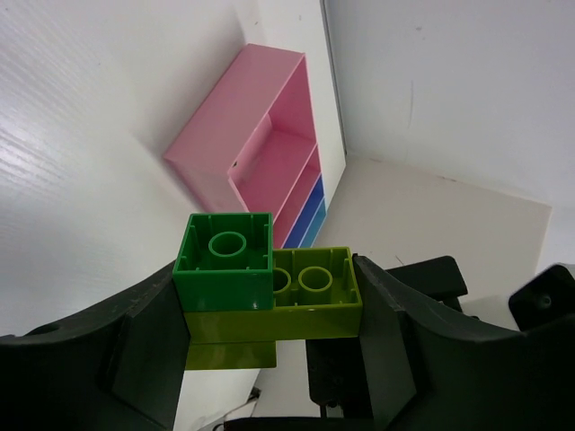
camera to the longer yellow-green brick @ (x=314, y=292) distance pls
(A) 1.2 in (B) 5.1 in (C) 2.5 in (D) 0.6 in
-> B
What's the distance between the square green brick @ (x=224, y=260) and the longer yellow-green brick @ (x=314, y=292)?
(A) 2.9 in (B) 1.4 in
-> B
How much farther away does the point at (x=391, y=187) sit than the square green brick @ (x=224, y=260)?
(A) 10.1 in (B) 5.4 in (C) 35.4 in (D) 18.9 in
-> C
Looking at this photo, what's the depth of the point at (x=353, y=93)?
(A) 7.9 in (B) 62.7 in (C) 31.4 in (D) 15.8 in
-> C
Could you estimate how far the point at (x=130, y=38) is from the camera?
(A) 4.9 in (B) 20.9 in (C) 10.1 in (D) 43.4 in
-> C
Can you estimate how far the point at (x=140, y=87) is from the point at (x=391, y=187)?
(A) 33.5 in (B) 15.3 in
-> A
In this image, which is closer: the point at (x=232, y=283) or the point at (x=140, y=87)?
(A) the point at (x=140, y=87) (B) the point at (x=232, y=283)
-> B
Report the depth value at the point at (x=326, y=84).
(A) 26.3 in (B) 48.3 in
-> A
